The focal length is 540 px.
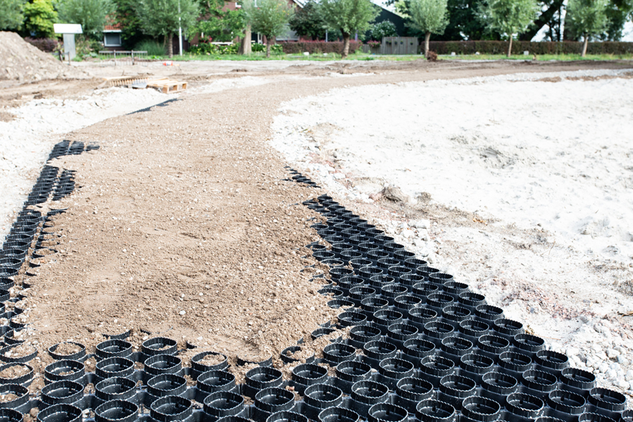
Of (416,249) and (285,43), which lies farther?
(285,43)

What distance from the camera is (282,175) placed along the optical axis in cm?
668

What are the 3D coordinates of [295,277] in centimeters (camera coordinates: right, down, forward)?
(-16, 51, 412)

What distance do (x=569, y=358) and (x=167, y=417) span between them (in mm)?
2377

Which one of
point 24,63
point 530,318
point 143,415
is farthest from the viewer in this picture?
point 24,63

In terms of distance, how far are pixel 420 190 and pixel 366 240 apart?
2287 millimetres

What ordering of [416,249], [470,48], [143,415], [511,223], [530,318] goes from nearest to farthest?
[143,415] < [530,318] < [416,249] < [511,223] < [470,48]

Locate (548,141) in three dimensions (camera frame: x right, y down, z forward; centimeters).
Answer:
(424, -127, 985)

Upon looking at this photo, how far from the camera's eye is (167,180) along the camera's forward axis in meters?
6.46

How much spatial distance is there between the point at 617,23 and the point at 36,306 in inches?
1927

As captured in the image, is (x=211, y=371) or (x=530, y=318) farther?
(x=530, y=318)

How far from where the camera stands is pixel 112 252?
4.46 m

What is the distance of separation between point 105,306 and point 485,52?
39.6 meters

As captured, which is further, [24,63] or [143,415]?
[24,63]

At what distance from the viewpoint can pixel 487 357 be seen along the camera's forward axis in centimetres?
322

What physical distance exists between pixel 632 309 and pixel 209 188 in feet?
14.1

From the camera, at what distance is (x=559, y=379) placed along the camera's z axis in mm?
3053

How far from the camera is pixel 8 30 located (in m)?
32.9

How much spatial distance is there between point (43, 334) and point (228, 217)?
2.23m

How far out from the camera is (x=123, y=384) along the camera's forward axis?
2930mm

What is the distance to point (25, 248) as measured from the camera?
4.66m

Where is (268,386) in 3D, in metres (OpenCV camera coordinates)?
(-0.25, 0.94, 2.88)

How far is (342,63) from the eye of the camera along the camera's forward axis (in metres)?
26.1
